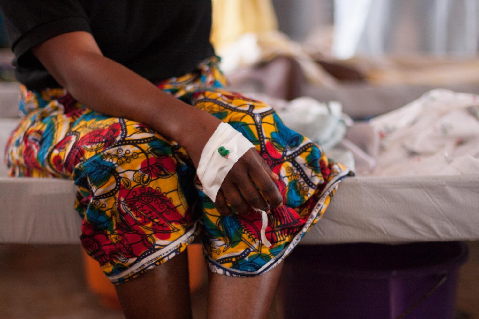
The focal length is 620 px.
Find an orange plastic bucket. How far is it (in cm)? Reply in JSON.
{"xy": [109, 288], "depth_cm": 146.9}
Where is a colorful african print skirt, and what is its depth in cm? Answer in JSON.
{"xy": [164, 180], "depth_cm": 87.6}
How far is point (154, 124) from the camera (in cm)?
90.1
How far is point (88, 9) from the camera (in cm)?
100.5
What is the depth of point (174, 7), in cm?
104.5
